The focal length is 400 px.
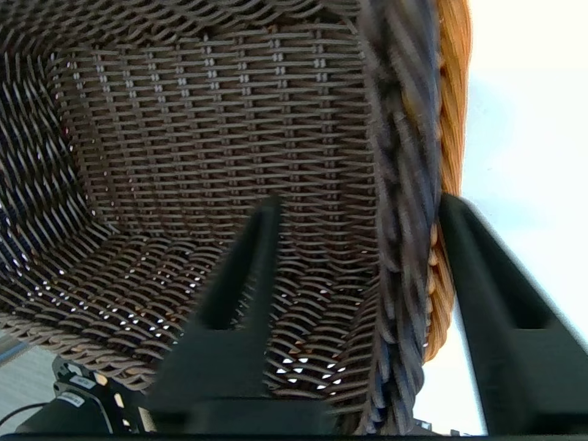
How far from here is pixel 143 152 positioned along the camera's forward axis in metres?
0.309

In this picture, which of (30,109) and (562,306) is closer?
(562,306)

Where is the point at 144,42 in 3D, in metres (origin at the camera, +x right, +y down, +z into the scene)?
(-0.101, -0.121, 0.277)

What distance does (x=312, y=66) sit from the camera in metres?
0.239

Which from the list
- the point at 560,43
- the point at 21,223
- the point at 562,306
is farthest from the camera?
the point at 21,223

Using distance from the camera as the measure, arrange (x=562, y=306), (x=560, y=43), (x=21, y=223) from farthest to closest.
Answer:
(x=21, y=223)
(x=562, y=306)
(x=560, y=43)

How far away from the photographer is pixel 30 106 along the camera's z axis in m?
0.316

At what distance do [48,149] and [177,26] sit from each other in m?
0.155

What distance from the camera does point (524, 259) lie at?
254 mm

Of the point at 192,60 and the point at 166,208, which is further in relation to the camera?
the point at 166,208

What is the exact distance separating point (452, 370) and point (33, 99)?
38.9 cm

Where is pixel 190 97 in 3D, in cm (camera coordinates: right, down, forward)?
(-7.0, -8.5, 27.8)

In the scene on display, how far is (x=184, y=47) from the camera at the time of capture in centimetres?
26.7

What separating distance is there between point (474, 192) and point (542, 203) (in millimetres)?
42

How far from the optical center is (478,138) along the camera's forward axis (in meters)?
0.246

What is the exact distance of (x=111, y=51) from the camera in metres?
0.289

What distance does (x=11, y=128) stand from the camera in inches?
11.98

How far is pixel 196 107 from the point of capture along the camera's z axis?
280 mm

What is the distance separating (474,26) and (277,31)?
118 millimetres

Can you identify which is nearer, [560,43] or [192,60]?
[560,43]

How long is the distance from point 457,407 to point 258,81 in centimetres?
29.0

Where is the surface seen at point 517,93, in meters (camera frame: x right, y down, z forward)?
(0.134, -0.076, 0.228)

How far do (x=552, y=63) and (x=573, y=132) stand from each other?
42 millimetres
